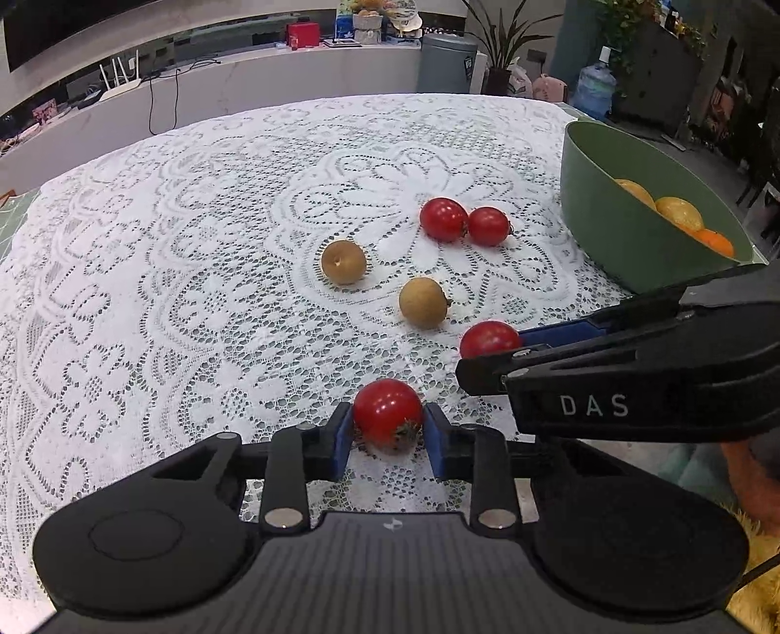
in this photo, which way does the small round brown fruit seen at (342, 260) have to slide to end up at the green plastic bowl seen at (629, 241): right or left? Answer: right
Does the small round brown fruit seen at (342, 260) have a width above 14 millimetres? Yes or no? Answer: yes
